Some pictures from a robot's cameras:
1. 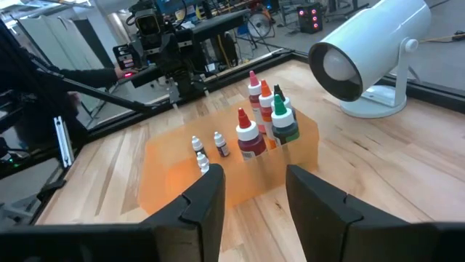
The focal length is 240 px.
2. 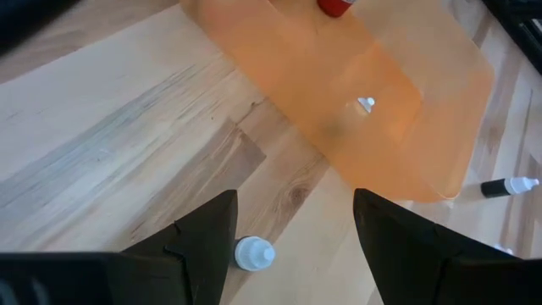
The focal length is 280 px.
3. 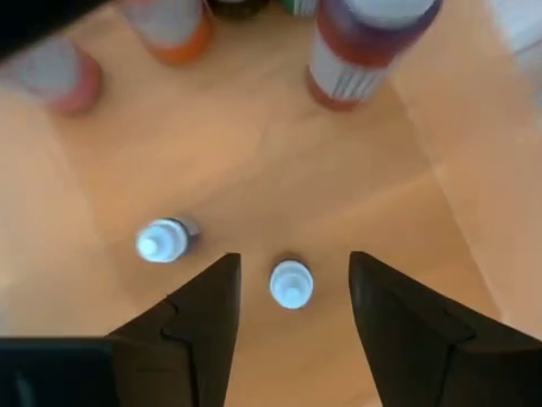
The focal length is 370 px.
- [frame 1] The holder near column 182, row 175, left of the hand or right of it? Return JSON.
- {"estimate": "left"}
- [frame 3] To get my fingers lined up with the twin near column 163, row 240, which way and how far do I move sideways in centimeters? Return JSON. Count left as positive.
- {"left_cm": 4.9}
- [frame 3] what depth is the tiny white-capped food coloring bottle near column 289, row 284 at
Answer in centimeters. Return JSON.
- {"estimate_cm": 14.1}
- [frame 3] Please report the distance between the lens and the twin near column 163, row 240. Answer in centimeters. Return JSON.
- {"estimate_cm": 14.2}
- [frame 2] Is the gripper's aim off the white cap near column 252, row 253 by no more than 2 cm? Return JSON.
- {"estimate": false}
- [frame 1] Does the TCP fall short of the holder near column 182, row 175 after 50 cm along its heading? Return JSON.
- {"estimate": false}
